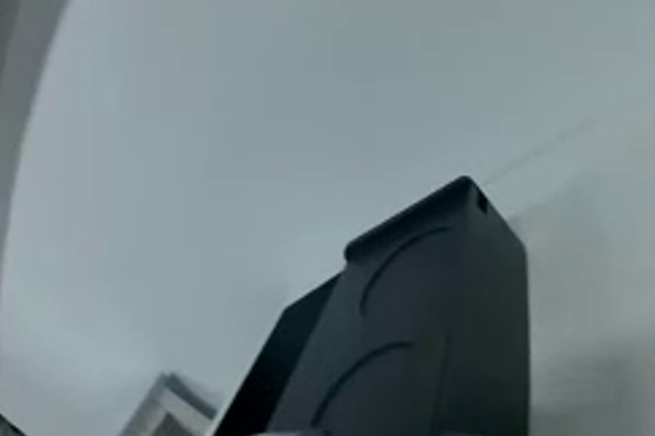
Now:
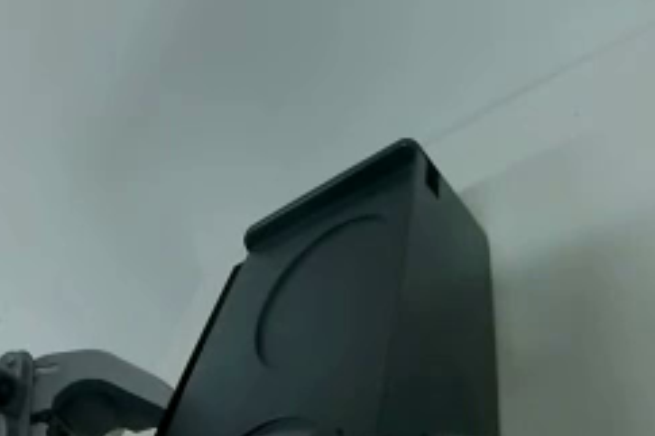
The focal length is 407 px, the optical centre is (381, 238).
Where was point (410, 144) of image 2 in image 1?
[466, 180]
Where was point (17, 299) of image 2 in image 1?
[99, 317]
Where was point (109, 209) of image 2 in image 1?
[202, 238]
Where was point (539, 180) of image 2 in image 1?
[560, 213]
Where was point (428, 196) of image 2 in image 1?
[481, 219]
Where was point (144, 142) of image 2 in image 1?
[241, 182]
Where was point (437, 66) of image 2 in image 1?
[483, 126]
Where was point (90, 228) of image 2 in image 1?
[182, 254]
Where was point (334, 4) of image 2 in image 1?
[402, 78]
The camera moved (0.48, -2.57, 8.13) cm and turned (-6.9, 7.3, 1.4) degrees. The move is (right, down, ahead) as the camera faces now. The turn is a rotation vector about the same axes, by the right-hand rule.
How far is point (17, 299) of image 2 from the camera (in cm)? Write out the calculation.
In image 1: (99, 317)
Lens distortion: too large to triangulate
Depth by eye ≈ 73.0 cm
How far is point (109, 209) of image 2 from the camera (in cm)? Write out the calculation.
In image 1: (202, 238)
Lens distortion: too large to triangulate
Depth by eye ≈ 48.9 cm
